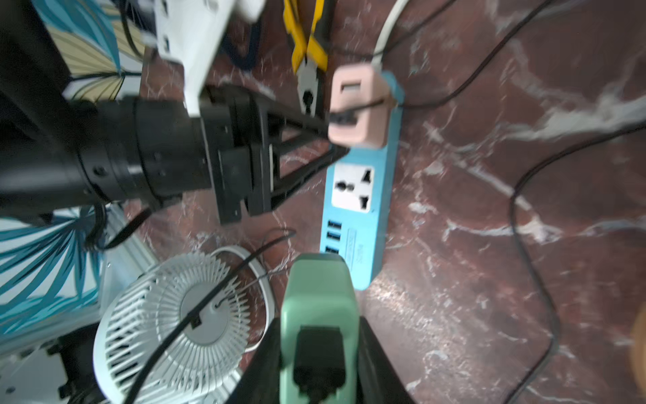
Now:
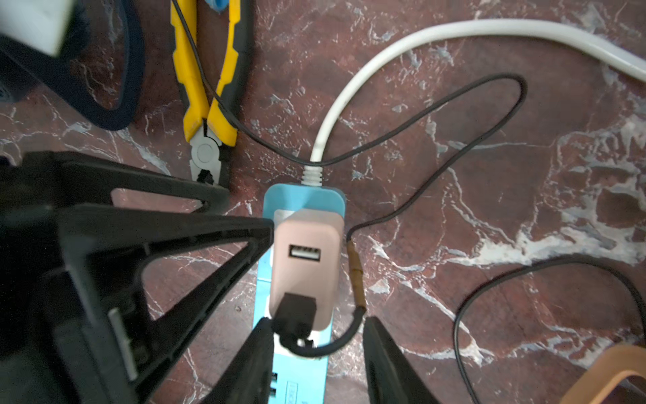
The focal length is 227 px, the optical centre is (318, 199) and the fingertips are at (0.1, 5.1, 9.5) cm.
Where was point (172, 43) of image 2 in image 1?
[282, 5]
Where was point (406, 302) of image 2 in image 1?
[460, 181]
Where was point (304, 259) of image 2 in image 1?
[350, 91]
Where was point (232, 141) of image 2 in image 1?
[325, 63]
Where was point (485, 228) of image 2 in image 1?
[554, 96]
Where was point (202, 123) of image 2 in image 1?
[304, 56]
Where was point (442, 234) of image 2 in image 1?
[501, 110]
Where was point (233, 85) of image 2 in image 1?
[322, 18]
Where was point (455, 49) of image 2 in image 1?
out of view
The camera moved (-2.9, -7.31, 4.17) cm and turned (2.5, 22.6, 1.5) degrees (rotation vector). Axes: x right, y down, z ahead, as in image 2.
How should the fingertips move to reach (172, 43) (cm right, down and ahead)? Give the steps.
In image 1: (282, 5)
Lens distortion: small, but non-square pixels can throw off triangulation
Depth ≈ 15.9 cm
Right of the camera ≈ -10.3 cm
Down from the camera ≈ -10.2 cm
Offset = (right, down, depth) − fingertips = (-10.3, -10.2, 15.9) − (0.1, 5.1, 9.5) = (-10.4, -15.3, 6.4) cm
Between the fingers? no
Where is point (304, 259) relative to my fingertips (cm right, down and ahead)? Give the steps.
In image 1: (350, 91)
Lens distortion: small, but non-square pixels can throw off triangulation
Depth ≈ 10.0 cm
Right of the camera = (x − centre x) × depth / focal length = (304 − 318) × 10.0 / 227 = -0.6 cm
Down from the camera = (y − centre y) × depth / focal length = (259 − 199) × 10.0 / 227 = 2.6 cm
Offset = (right, down, depth) − fingertips = (-0.6, 2.6, 10.0) − (0.1, 5.1, 9.5) = (-0.7, -2.5, 0.5) cm
Between the fingers? no
